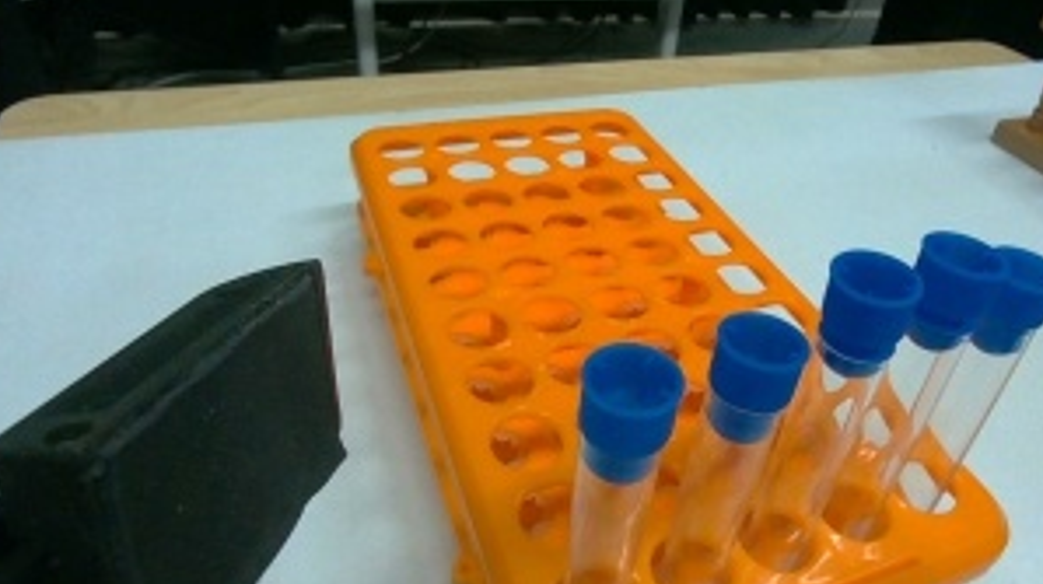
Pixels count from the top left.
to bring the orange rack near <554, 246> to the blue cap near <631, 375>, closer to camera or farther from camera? closer
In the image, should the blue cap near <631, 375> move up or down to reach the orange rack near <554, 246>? up
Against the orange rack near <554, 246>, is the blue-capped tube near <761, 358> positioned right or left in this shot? right
